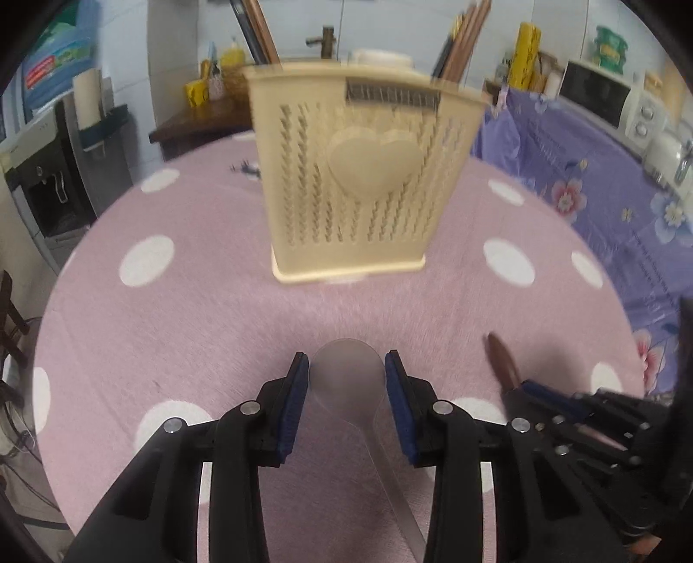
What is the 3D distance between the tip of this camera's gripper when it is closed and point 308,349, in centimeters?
5.1

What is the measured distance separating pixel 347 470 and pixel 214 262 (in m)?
0.196

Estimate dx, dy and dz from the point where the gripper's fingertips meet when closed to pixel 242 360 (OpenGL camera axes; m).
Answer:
(-0.069, -0.012, -0.033)

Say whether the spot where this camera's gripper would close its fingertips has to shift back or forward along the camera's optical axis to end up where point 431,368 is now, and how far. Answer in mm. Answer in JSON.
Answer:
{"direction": "forward", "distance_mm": 41}

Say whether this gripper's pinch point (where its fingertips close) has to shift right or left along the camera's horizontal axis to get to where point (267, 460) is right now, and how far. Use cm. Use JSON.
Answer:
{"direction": "left", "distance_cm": 2.4}

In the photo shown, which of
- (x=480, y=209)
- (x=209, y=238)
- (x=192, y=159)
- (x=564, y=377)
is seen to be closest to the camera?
(x=564, y=377)

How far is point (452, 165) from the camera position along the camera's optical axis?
0.150 m

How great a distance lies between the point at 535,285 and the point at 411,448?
255 millimetres

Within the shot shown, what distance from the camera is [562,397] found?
0.404ft

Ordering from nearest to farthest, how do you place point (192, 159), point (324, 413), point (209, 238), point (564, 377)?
point (324, 413) → point (564, 377) → point (209, 238) → point (192, 159)

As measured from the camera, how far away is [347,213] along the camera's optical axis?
169 mm

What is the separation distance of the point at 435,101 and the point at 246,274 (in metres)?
0.187

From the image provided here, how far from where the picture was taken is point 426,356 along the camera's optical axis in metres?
0.178

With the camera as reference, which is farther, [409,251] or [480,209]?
[480,209]

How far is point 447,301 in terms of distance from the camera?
210mm

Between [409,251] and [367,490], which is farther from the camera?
[409,251]

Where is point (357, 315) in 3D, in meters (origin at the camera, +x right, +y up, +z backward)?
(0.007, -0.019, -0.194)

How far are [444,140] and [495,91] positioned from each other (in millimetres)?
1222

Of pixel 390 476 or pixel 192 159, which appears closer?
pixel 390 476

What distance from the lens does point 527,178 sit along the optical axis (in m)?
0.729

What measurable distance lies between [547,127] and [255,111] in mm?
1000

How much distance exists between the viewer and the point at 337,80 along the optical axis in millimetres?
97

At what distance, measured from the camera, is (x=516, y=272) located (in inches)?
9.63

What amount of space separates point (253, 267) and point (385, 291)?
11.2 centimetres

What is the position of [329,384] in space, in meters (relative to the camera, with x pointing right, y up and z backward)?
(-0.008, -0.045, -0.122)

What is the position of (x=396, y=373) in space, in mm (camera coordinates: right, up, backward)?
(20, -34, -104)

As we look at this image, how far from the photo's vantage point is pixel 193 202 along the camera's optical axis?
27.4 cm
